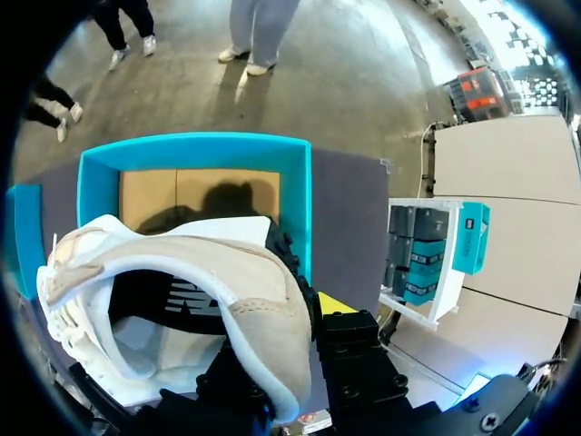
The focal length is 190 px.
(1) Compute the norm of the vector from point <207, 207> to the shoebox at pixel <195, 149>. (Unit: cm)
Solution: Straight line: 13.1 cm.
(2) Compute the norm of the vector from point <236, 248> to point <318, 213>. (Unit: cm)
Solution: Straight line: 35.4 cm.
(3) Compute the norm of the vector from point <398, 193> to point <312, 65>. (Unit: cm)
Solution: Straight line: 137.4 cm.
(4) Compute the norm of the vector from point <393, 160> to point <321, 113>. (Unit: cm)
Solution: Straight line: 79.5 cm.
